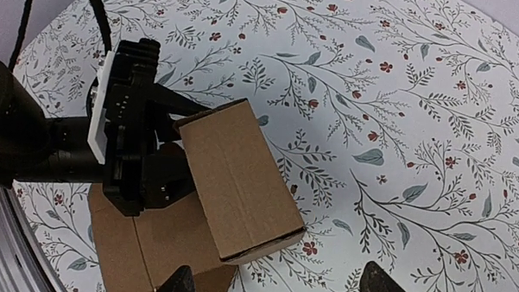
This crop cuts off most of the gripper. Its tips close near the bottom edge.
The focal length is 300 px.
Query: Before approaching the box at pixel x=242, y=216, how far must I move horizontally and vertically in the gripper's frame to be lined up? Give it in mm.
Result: left: 21 mm; down: 44 mm
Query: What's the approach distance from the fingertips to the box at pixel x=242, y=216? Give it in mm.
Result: roughly 83 mm
